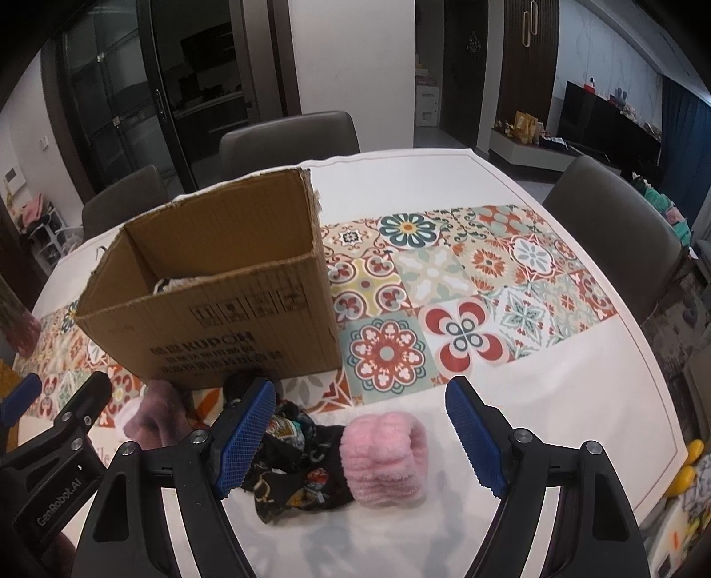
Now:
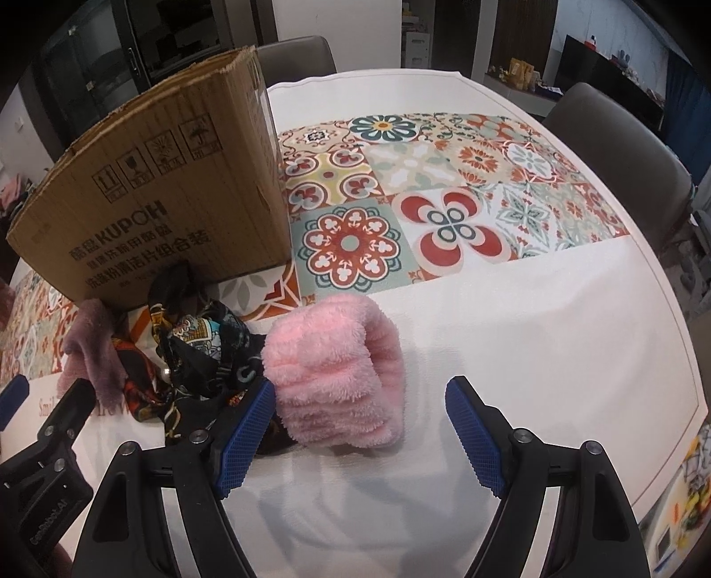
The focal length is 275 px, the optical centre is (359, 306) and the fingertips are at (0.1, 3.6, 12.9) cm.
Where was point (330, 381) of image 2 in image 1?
[390, 469]
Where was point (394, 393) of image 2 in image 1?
[422, 467]
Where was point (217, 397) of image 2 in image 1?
[299, 473]
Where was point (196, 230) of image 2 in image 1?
[275, 351]
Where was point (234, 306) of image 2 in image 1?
[297, 400]
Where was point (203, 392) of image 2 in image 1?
[287, 469]
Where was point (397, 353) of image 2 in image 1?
[425, 443]
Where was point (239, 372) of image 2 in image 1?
[311, 455]
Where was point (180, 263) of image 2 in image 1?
[256, 371]
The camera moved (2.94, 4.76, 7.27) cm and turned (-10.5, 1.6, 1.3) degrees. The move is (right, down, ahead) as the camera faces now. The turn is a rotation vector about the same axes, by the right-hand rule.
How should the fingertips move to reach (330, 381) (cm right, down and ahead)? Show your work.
Same point in image 1: (390, 469)
Lens distortion: too large to triangulate
Depth ≈ 10.5 cm
Right of the camera = (x − centre x) × depth ÷ focal length = (330 − 359) × 10.5 ÷ 275 = -1.1 cm
Down from the camera = (y − centre y) × depth ÷ focal length = (381 − 306) × 10.5 ÷ 275 = 2.9 cm
From the fingertips = (right, down, depth) − fingertips = (-1.1, 2.9, 10.5) − (0.1, 3.6, 12.9) = (-1.2, -0.7, -2.4) cm
Between the fingers? maybe
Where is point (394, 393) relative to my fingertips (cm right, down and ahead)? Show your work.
Same point in image 1: (422, 467)
Lens distortion: too large to triangulate
Depth ≈ 14.3 cm
Right of the camera ≈ 1.9 cm
Down from the camera ≈ 4.7 cm
From the fingertips = (right, down, depth) − fingertips = (1.9, 4.7, 14.3) − (0.1, 3.6, 12.9) = (1.8, 1.1, 1.4) cm
Between the fingers? maybe
